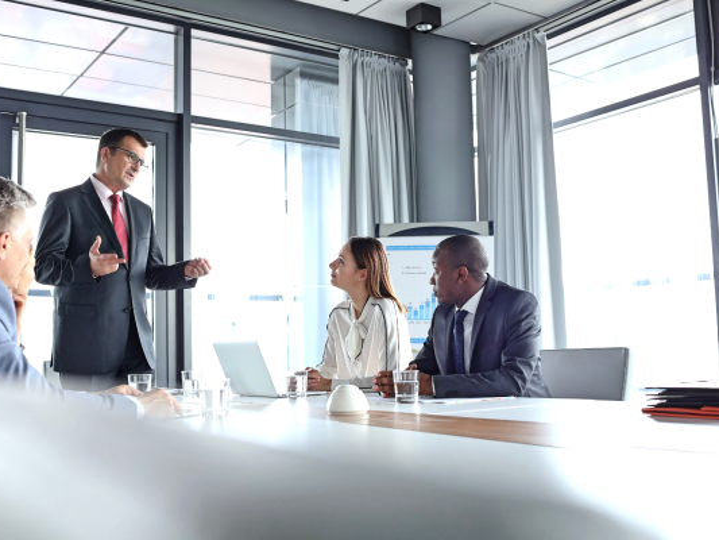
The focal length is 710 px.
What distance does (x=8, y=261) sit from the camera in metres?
1.57

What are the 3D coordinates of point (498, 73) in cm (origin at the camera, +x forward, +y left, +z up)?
(549, -107, 151)

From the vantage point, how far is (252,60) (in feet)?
17.0

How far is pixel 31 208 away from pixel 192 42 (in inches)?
141

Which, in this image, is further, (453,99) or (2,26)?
(453,99)

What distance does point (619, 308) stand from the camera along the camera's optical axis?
191 inches

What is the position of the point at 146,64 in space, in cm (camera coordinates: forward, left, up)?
(472, 142, 137)

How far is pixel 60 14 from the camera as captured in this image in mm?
4392

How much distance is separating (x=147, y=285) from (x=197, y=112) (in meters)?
1.99

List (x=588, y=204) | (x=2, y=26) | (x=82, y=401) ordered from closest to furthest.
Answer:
(x=82, y=401) → (x=2, y=26) → (x=588, y=204)

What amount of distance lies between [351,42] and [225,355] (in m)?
3.48

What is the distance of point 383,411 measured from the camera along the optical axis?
1.78 meters

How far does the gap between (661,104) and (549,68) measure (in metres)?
0.94

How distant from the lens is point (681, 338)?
15.1 ft

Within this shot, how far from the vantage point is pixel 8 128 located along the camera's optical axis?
4201 millimetres

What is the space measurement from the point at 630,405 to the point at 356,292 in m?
1.72

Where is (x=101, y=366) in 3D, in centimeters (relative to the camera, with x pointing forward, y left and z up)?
(295, 107, -40)

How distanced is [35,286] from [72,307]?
145cm

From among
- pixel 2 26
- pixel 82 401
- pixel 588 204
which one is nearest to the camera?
pixel 82 401

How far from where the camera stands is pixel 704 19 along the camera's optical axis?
444 cm

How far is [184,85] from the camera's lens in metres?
4.80

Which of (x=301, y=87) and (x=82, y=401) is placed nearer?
(x=82, y=401)
